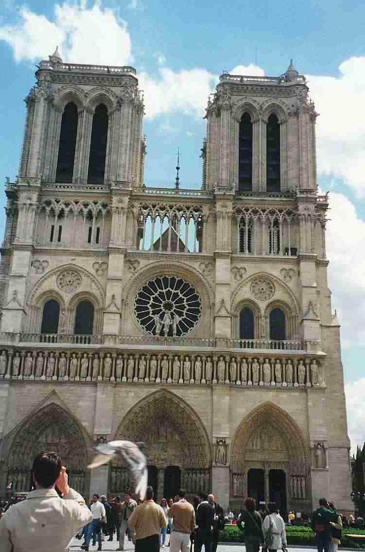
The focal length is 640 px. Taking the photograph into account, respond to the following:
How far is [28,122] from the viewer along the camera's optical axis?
35.8 m

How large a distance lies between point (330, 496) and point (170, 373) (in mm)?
9067

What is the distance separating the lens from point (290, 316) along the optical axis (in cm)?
3231

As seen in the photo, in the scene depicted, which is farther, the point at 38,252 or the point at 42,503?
the point at 38,252

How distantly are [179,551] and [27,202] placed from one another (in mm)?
26171

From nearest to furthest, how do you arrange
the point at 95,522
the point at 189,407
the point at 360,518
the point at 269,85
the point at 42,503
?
the point at 42,503
the point at 95,522
the point at 360,518
the point at 189,407
the point at 269,85

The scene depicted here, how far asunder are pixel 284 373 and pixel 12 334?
13.0 meters

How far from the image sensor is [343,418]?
3061 cm

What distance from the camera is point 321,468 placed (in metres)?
28.5

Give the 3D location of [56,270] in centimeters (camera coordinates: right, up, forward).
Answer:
(-637, 30, 3259)

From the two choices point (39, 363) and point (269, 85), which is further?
point (269, 85)

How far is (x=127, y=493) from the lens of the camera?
2788 centimetres

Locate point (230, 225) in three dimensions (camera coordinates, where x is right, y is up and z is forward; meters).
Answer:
(2.47, 2.60, 33.44)

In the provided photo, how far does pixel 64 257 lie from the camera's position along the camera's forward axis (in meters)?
32.8

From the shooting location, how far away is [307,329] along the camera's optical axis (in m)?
31.2

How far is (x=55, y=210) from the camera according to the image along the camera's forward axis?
33.8m

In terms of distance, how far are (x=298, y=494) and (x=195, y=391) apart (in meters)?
6.48

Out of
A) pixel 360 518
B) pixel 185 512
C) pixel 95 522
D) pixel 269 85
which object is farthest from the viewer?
pixel 269 85

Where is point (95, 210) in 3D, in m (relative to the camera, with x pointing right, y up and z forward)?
(-4.59, 3.42, 33.78)

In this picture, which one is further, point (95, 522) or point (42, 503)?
point (95, 522)

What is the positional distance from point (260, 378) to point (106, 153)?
15.0 metres

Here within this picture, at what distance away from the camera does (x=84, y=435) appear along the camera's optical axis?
2922 cm

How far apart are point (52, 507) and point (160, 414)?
26994mm
